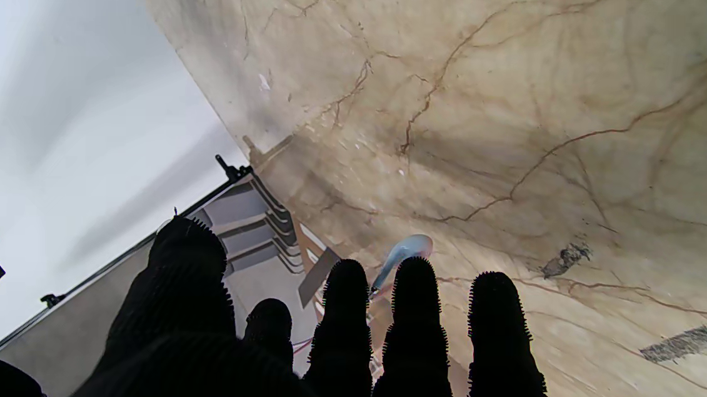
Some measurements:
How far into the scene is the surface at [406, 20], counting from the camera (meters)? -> 0.156 meters.
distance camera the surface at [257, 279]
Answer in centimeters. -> 77.1 centimeters.
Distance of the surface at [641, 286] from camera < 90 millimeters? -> No.
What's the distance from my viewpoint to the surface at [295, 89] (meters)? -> 0.310 meters.
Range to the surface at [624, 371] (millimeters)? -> 190 millimeters.
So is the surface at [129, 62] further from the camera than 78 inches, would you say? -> No.
